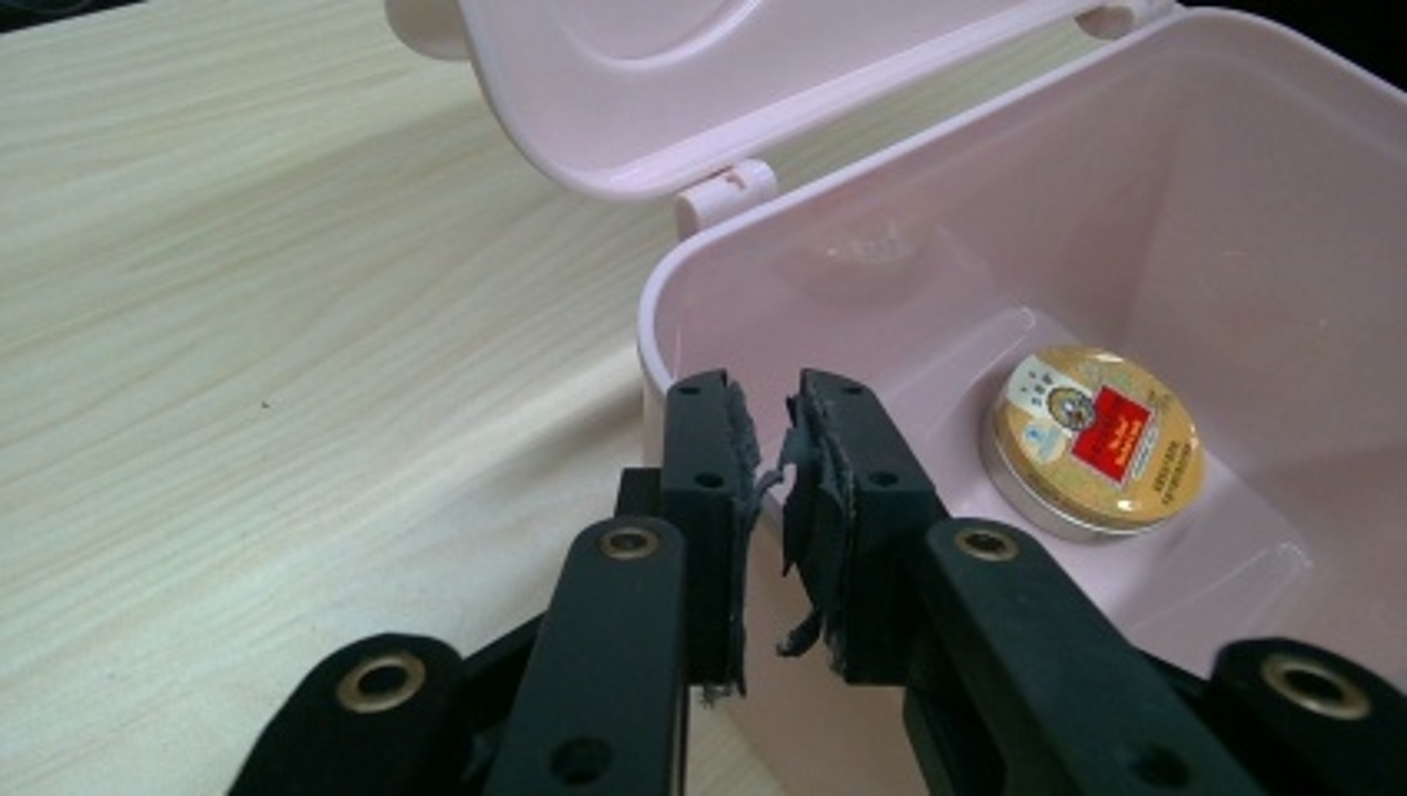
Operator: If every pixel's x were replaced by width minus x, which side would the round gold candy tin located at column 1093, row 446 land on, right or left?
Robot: left
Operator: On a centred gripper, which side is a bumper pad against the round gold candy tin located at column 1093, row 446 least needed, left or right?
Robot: left
